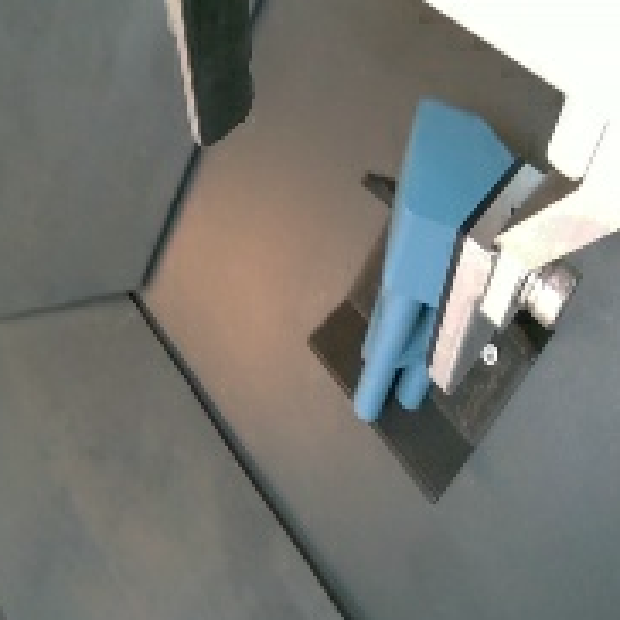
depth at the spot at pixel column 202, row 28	14 centimeters.
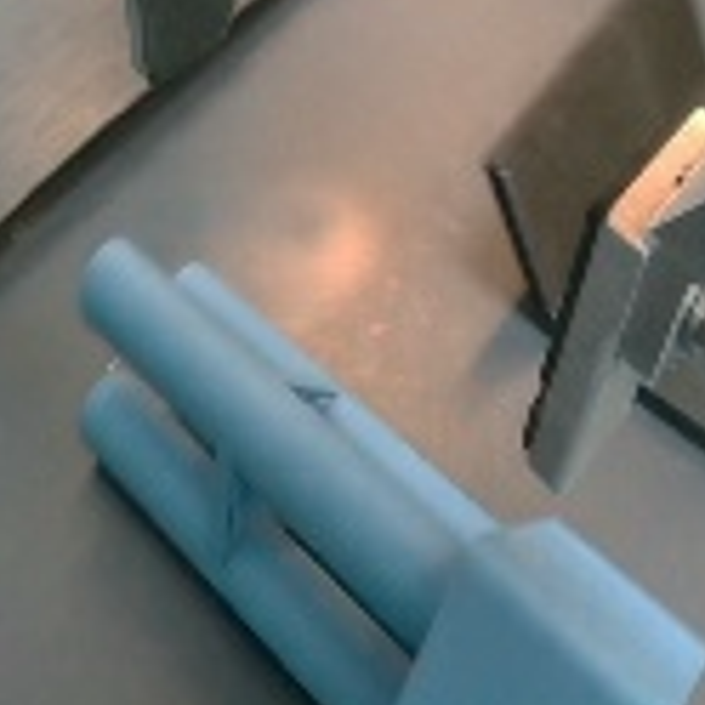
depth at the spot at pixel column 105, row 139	31 centimeters.
